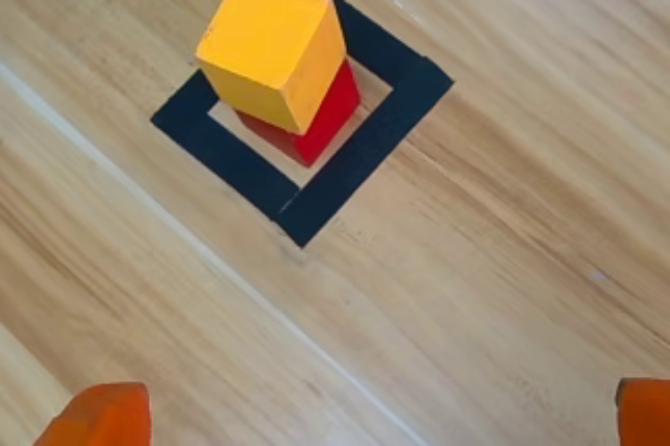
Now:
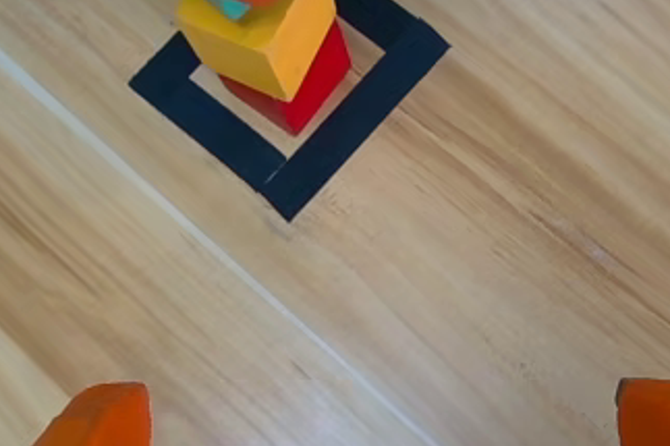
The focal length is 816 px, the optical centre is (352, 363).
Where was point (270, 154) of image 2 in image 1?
[284, 184]
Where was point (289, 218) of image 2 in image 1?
[302, 245]
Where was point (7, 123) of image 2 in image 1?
[36, 157]
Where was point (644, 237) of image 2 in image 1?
[640, 260]
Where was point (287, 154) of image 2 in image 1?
[300, 184]
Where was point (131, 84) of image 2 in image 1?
[153, 120]
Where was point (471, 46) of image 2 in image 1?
[474, 82]
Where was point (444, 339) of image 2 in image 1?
[451, 358]
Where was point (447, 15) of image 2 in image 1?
[451, 54]
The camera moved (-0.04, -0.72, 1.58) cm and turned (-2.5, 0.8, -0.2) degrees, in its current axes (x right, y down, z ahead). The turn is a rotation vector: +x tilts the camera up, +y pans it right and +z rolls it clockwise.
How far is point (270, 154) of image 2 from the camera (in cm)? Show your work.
Same point in image 1: (284, 184)
Lens distortion: small
Without the rotation = (284, 184) rotated by (2.5, -0.8, 0.2) degrees = (272, 146)
Shift in y = 146 - 154 = -8 px, too small to triangulate
Estimated depth ~ 35.1 cm
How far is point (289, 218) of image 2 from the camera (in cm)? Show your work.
Same point in image 1: (302, 245)
Lens distortion: small
Without the rotation = (302, 245) rotated by (2.5, -0.8, 0.2) degrees = (291, 208)
Shift in y = 208 - 218 = -10 px
Pixels from centre = 208 - 363 = -155 px
Depth = (focal length * move down - pixels from centre * move ahead) / shift = (816 * (-0.72) - (-155) * 1.58) / (-10) = (-587.52 - (-244.9)) / (-10) = -342.62 / (-10) = 34.3 cm
